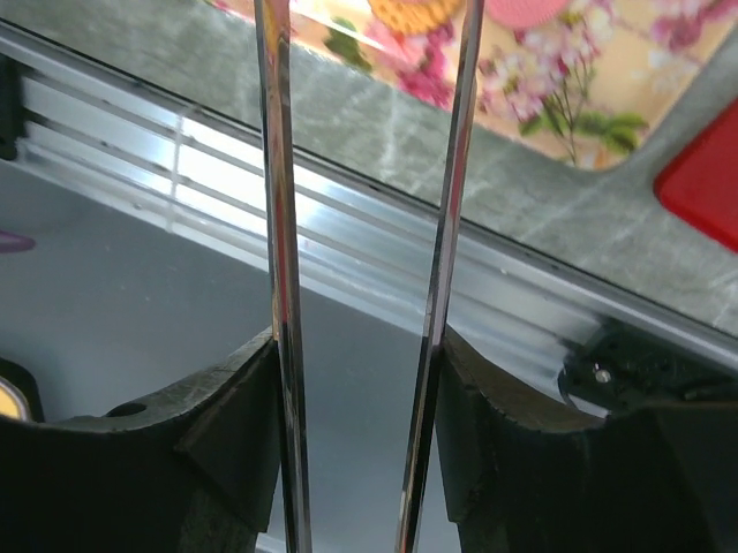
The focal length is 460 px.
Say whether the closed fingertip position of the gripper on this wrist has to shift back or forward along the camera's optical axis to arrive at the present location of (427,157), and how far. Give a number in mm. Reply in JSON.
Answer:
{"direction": "forward", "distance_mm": 114}

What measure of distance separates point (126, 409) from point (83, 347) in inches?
16.21

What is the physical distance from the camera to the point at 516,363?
1.097 feet

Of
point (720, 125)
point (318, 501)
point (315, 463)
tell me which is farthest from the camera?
point (318, 501)

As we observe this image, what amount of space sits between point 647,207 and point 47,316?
47.8 centimetres

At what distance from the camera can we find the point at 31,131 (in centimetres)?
30.2

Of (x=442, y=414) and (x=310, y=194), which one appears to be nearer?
(x=442, y=414)

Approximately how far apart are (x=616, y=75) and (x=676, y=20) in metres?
0.030

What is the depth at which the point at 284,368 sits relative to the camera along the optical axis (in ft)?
0.411

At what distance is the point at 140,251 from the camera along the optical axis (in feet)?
1.115

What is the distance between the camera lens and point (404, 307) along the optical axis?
0.324 m

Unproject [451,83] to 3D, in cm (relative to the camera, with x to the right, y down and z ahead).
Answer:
(3.8, -9.9, 23.5)

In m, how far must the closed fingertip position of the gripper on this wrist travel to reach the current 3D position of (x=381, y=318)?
0.185

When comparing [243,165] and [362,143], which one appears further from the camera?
[243,165]

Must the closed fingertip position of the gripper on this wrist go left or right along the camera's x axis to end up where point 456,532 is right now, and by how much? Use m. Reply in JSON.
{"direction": "right", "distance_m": 0.022}

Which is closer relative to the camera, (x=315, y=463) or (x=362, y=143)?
(x=362, y=143)

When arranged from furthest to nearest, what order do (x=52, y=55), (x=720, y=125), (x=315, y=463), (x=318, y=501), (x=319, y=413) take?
(x=318, y=501), (x=315, y=463), (x=319, y=413), (x=52, y=55), (x=720, y=125)

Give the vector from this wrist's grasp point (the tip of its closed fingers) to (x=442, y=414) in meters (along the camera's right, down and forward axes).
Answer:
(0.022, 0.017, -0.034)

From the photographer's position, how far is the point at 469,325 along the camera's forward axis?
0.323 metres

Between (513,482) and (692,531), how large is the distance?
0.026 meters

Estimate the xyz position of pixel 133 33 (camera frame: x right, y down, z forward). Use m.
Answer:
(-0.139, -0.136, 0.255)

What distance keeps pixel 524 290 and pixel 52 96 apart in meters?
0.329

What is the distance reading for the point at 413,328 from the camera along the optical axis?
0.333 meters

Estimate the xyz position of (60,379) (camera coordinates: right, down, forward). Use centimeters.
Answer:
(-32.2, 10.8, 45.5)

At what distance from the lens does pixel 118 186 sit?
312 millimetres

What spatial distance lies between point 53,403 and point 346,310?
377 millimetres

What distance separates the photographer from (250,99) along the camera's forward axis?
264 millimetres
